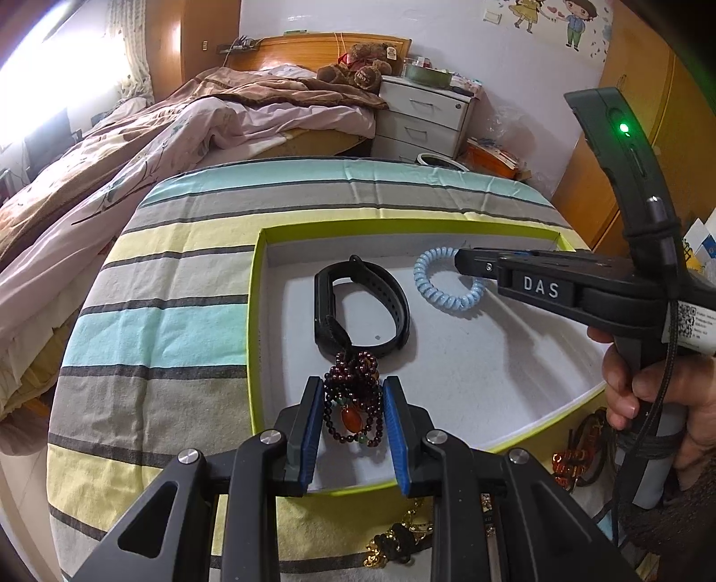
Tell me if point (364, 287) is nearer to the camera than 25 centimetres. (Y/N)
Y
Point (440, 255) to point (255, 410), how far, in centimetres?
Approximately 16.4 centimetres.
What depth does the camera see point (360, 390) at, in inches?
Maybe 4.6 inches.
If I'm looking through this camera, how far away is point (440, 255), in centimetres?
Roughly 19.6 centimetres from the viewpoint.
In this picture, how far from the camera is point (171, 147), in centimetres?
About 38.8 centimetres.
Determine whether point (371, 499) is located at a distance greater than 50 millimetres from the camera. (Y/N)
Y
